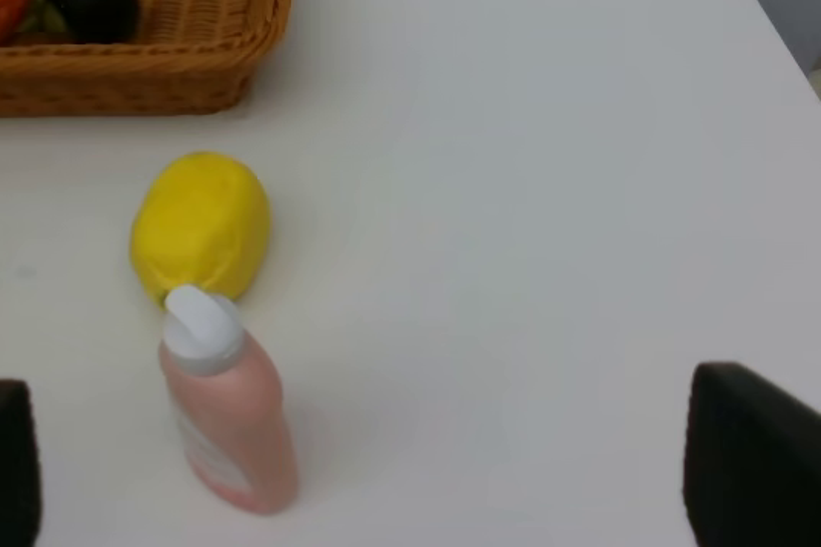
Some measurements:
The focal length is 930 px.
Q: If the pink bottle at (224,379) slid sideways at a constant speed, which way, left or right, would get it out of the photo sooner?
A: left
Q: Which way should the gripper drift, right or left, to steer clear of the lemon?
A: right
